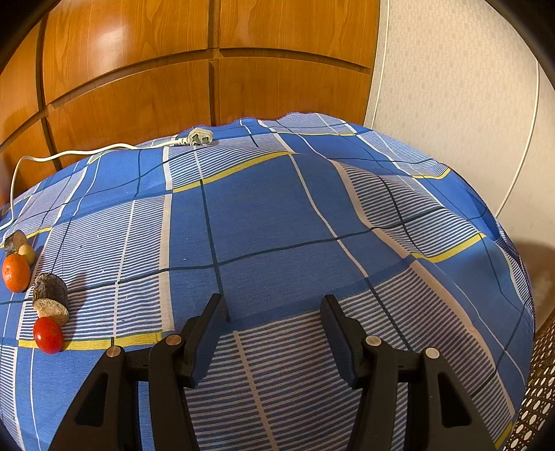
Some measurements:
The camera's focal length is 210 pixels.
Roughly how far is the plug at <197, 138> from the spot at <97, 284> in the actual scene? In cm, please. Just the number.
23.7

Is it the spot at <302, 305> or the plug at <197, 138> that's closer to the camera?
spot at <302, 305>

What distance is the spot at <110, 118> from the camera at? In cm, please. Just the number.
27.2

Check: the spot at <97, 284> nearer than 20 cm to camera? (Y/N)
Y

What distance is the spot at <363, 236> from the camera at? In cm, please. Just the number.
17.0

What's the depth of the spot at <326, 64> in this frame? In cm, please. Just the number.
34.6

